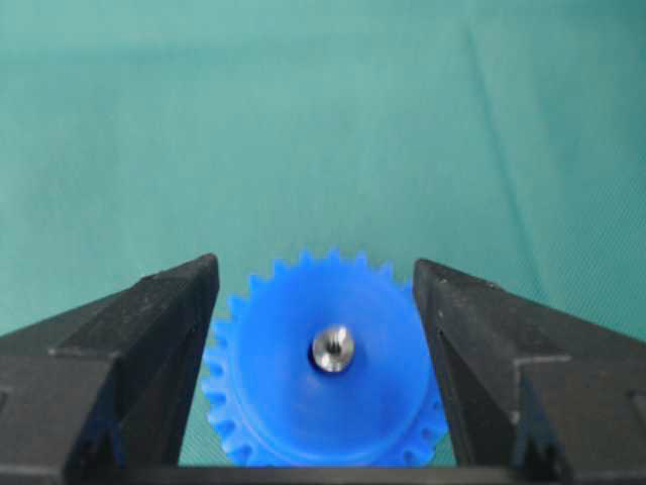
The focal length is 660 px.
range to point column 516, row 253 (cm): 25
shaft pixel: column 332, row 349
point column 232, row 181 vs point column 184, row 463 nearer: point column 184, row 463
